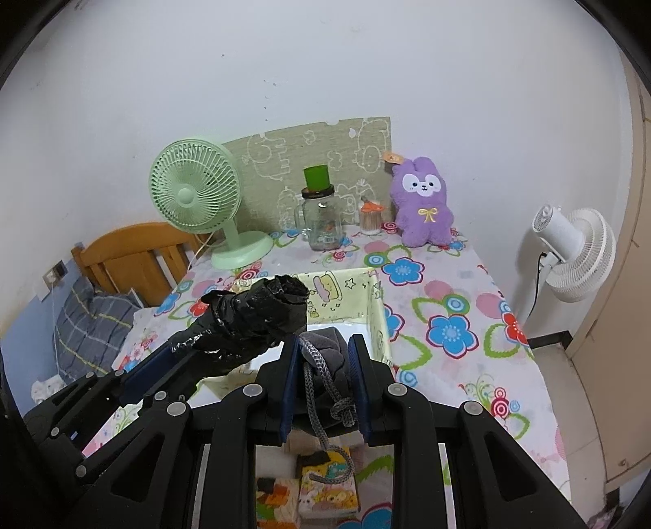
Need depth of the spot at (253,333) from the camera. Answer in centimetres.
12.8 centimetres
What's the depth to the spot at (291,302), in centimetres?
12.2 centimetres
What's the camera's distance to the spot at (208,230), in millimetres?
508 millimetres
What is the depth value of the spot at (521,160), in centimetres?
48.0 centimetres
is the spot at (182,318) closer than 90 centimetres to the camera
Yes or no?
yes
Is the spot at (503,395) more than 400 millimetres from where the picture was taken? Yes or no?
no
